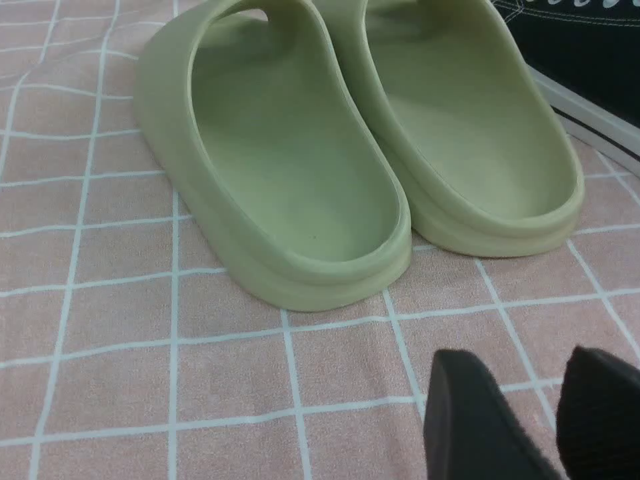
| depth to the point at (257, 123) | 13 in |
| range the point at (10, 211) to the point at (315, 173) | 6 in |
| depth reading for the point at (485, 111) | 13 in |
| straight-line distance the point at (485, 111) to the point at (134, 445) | 10 in |
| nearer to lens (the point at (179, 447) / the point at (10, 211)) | the point at (179, 447) |
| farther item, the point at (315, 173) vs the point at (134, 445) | the point at (315, 173) |
